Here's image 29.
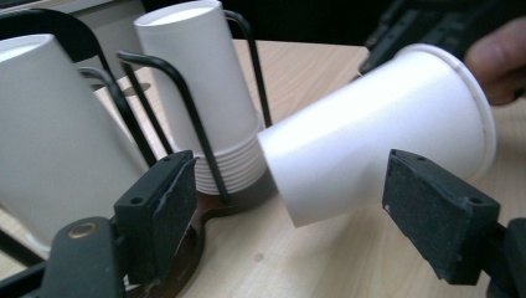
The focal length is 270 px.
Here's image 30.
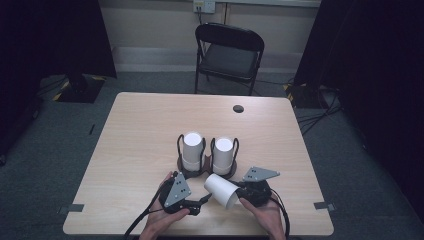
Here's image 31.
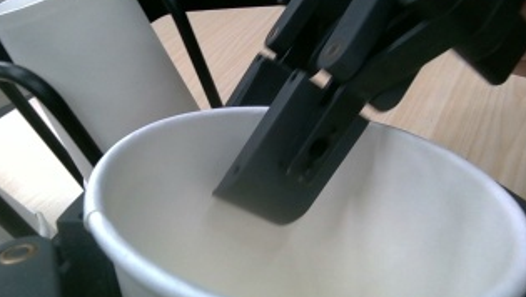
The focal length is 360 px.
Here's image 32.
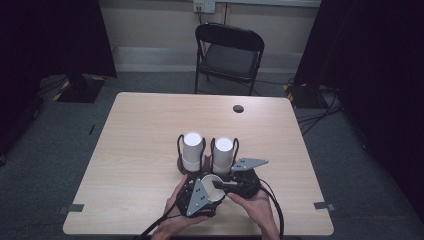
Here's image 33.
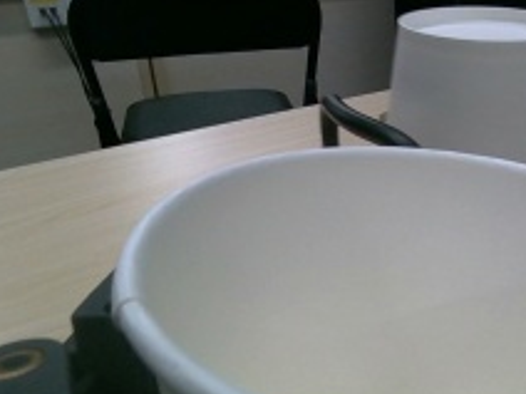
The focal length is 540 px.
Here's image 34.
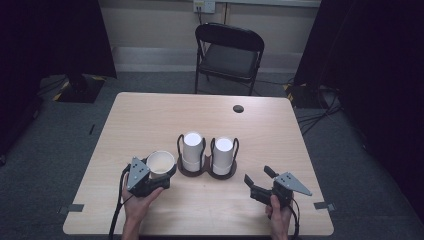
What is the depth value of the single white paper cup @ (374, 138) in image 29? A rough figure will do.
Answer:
I'd estimate 11 cm.
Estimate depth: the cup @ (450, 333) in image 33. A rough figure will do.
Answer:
Roughly 10 cm from the viewpoint.
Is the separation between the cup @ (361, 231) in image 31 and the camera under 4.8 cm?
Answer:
No.
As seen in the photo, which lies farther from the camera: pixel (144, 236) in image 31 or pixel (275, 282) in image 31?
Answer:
Pixel (275, 282) in image 31 is further away.
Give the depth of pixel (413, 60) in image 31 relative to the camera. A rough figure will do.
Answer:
About 8 cm from the camera.
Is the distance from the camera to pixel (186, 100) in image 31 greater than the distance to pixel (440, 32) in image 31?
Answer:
Yes.
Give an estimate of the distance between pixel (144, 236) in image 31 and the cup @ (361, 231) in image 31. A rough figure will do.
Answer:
It's about 6 cm.
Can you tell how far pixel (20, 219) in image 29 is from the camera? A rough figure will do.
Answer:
The depth is 13 cm.
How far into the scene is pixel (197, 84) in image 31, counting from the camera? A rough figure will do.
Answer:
38 cm.
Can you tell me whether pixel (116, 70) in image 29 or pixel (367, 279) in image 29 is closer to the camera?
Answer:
Looks like pixel (367, 279) in image 29.
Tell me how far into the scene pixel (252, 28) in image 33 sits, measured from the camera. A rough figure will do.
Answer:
Close to 103 cm.
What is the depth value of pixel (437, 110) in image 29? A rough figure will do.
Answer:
Maybe 11 cm.
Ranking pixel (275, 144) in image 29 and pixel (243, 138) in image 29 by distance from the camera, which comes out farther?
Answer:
That's pixel (243, 138) in image 29.
